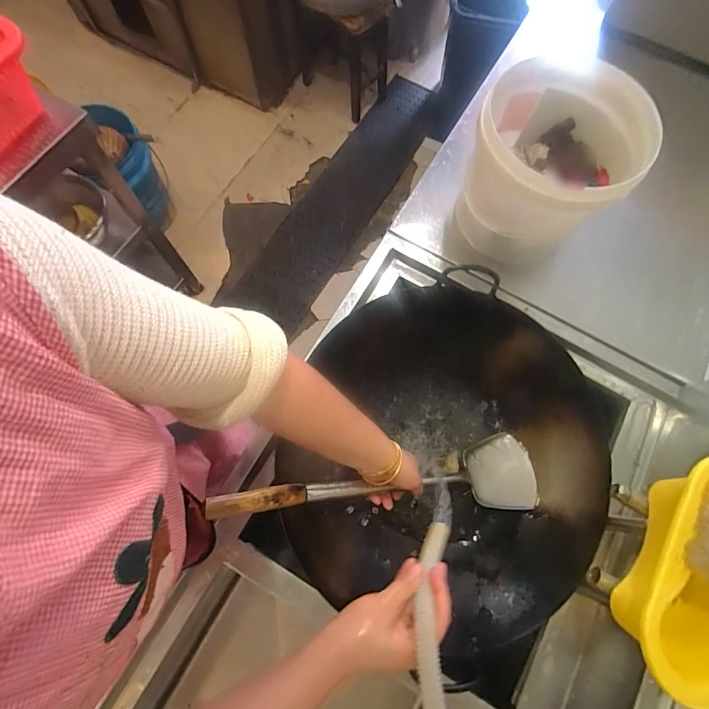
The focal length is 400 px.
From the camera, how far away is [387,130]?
1656 millimetres

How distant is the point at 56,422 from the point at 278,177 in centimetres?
156.6

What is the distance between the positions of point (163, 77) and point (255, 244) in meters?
0.801

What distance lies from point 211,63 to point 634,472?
6.142ft

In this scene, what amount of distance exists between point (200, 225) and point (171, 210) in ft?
0.417

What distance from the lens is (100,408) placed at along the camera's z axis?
21.5 cm

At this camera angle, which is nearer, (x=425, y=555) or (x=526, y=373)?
(x=425, y=555)

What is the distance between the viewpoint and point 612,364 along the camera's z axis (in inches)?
25.63

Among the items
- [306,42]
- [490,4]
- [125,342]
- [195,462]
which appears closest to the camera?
[125,342]

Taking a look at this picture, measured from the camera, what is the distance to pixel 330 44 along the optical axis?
1.388 metres

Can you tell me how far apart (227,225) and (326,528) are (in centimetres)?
123.9

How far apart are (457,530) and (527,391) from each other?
0.270 metres

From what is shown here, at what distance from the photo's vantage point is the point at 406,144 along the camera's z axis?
1.632 metres

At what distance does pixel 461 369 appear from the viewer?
28.10 inches

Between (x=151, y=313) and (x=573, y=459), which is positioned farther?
(x=573, y=459)

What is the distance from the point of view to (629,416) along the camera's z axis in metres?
0.633

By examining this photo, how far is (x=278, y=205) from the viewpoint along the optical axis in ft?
5.098

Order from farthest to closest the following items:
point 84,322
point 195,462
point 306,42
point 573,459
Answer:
point 306,42 > point 573,459 > point 195,462 > point 84,322

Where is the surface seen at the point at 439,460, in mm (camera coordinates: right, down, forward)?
(146, 183, 683)

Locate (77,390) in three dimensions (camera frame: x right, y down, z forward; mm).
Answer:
(-138, 18, 198)

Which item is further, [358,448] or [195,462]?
[195,462]

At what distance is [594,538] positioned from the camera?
588mm

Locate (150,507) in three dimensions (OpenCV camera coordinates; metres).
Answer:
(-0.130, 0.098, 0.253)
